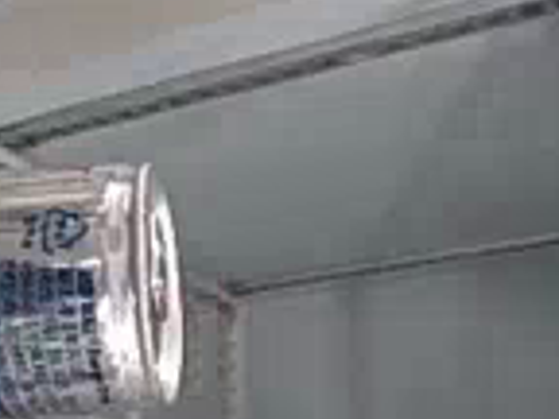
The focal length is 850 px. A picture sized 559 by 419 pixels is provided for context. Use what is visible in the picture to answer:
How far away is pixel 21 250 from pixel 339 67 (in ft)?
0.828

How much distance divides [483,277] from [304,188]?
0.643ft

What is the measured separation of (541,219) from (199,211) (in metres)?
0.222

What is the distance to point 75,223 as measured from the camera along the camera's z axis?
14.7 centimetres

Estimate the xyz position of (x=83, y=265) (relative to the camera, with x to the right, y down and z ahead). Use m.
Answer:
(-0.033, 0.010, 0.142)

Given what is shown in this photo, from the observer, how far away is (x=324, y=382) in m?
0.647

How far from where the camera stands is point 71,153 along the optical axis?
1.436 ft

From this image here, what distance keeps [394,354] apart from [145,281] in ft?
1.670

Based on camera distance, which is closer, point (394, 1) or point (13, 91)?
point (394, 1)

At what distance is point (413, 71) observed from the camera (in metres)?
0.383

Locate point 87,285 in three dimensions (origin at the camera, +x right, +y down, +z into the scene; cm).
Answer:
(-3.2, 1.3, 14.0)

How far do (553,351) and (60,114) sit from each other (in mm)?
381

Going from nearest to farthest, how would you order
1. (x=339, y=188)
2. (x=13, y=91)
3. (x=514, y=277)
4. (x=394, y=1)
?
1. (x=394, y=1)
2. (x=13, y=91)
3. (x=339, y=188)
4. (x=514, y=277)

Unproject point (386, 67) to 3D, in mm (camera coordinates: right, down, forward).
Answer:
(46, -61, 377)

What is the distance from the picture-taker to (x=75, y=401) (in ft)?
0.466

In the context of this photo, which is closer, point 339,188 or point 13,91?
point 13,91

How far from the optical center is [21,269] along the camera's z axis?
0.458 feet

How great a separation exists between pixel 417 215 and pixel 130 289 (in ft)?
1.365

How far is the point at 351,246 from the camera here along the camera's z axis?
58.9 cm

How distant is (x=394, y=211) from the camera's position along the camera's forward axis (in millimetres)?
533

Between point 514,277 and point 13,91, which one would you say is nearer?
point 13,91

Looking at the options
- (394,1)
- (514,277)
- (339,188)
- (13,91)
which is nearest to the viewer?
(394,1)

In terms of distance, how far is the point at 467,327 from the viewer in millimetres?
621
